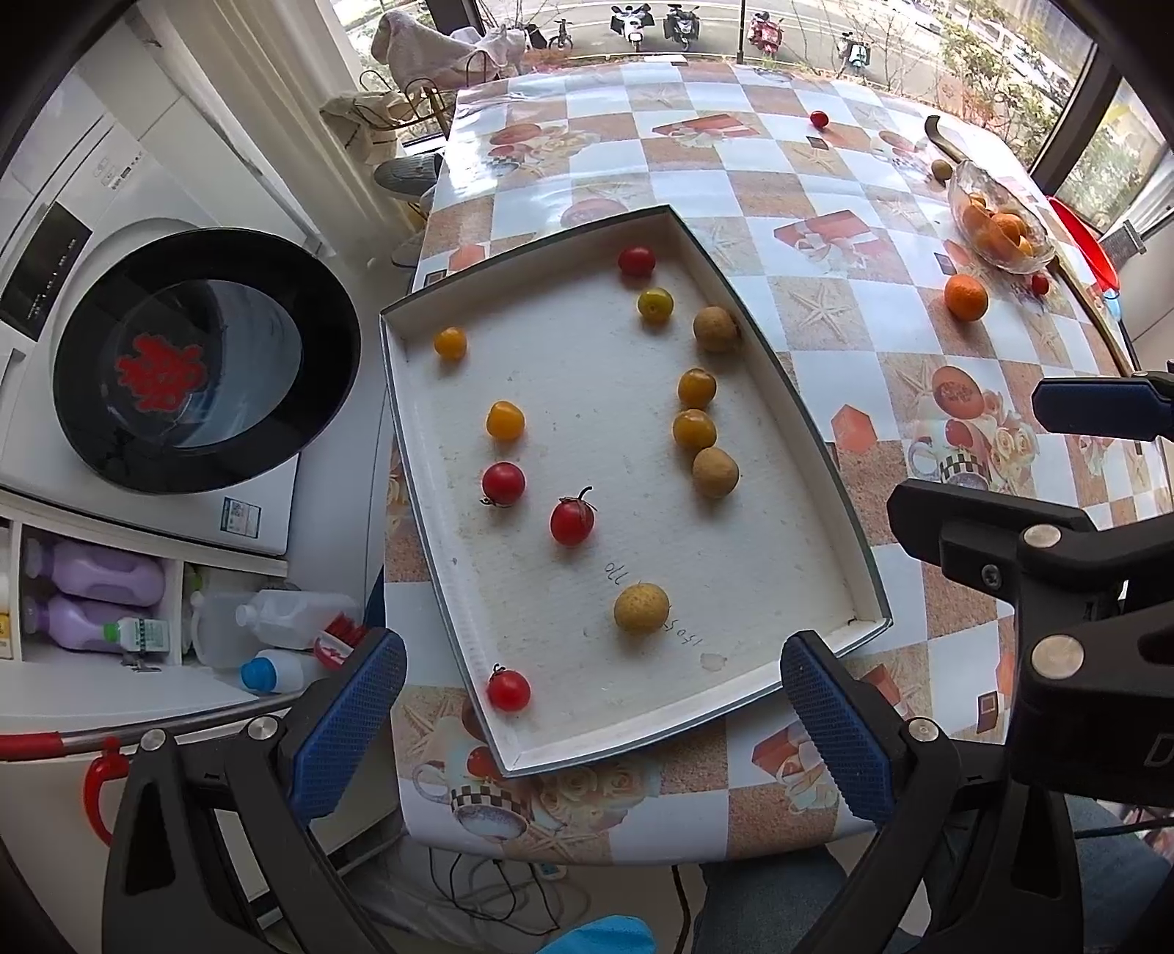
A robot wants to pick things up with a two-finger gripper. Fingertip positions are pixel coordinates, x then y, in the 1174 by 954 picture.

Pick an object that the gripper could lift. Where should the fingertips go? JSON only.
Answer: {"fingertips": [[605, 280], [668, 259]]}

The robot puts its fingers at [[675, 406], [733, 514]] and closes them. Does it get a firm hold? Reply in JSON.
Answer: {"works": true}

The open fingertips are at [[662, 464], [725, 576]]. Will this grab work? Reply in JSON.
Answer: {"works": false, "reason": "slips"}

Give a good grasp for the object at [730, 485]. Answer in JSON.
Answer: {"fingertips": [[666, 473], [740, 445]]}

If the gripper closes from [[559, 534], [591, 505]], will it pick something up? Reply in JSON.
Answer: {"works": false, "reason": "too_narrow"}

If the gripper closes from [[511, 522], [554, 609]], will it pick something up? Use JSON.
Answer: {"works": false, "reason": "misses"}

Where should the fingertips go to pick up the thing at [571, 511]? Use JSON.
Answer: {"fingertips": [[539, 550], [611, 489]]}

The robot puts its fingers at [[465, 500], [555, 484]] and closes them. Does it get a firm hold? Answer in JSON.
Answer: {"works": true}

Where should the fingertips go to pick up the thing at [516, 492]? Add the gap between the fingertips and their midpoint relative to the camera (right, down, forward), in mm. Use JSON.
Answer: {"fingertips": [[480, 523], [536, 459]], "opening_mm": 48, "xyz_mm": [-47, -6, 250]}

